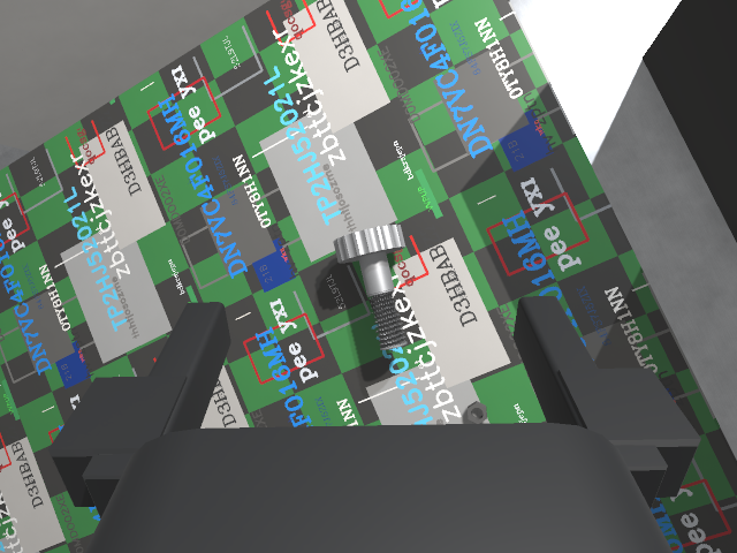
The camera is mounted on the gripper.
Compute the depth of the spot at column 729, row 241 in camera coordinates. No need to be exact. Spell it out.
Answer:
One thousand thirty-three millimetres
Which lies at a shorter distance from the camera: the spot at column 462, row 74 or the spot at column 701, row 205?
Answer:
The spot at column 462, row 74
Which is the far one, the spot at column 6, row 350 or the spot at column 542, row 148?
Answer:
The spot at column 6, row 350
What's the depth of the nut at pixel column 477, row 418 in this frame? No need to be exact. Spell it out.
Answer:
Three hundred sixty-eight millimetres
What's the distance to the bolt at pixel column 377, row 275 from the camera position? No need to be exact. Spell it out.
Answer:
Three hundred fifty-four millimetres
